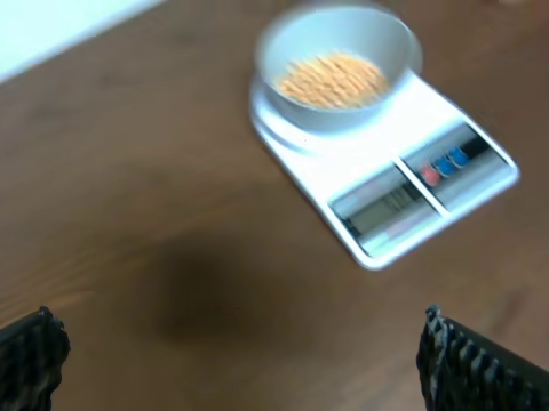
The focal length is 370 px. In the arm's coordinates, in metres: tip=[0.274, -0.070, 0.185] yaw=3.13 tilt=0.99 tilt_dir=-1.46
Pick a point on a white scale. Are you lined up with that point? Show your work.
White scale: pixel (394, 176)
Going straight down, the gripper lands at: (291, 389)
Offset right in the image ≈ 0.092 m
Offset up in the image ≈ 0.155 m
Image right, in the arm's axes = (cos(yaw), sin(yaw)) = (cos(3.13), sin(3.13)) = (-1.000, 0.012)
Image up, in the arm's axes = (-sin(yaw), cos(yaw)) = (-0.012, -1.000)
Move = offset right × image right + offset up × image up = 0.092 × (-1.000, 0.012) + 0.155 × (-0.012, -1.000) = (-0.094, -0.154) m
New position = tip + move = (0.274, -0.070) + (-0.094, -0.154) = (0.180, -0.224) m
Length of the move = √((-0.094)² + (-0.154)²) = 0.180 m
Lined up (within 0.02 m)? 0.180 ≥ 0.02, so no
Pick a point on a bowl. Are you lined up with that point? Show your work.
Bowl: pixel (358, 29)
Going straight down, the gripper lands at: (291, 389)
Offset right in the image ≈ 0.078 m
Offset up in the image ≈ 0.278 m
Image right, in the arm's axes = (cos(yaw), sin(yaw)) = (cos(3.13), sin(3.13)) = (-1.000, 0.012)
Image up, in the arm's axes = (-sin(yaw), cos(yaw)) = (-0.012, -1.000)
Move = offset right × image right + offset up × image up = 0.078 × (-1.000, 0.012) + 0.278 × (-0.012, -1.000) = (-0.081, -0.277) m
New position = tip + move = (0.274, -0.070) + (-0.081, -0.277) = (0.193, -0.347) m
Length of the move = √((-0.081)² + (-0.277)²) = 0.289 m
Lined up (within 0.02 m)? 0.289 ≥ 0.02, so no
